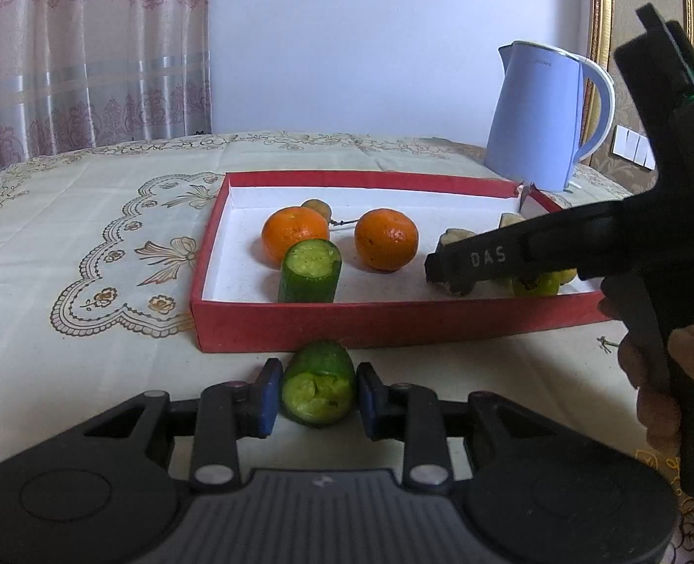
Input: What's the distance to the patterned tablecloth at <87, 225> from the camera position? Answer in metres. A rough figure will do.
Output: 0.28 metres
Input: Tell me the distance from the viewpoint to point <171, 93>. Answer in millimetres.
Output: 1037 millimetres
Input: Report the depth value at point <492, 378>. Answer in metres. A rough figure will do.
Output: 0.18 metres
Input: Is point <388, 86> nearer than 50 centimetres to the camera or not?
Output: Nope
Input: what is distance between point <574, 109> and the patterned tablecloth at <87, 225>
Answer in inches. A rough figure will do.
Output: 26 inches
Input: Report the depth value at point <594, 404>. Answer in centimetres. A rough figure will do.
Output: 17 centimetres
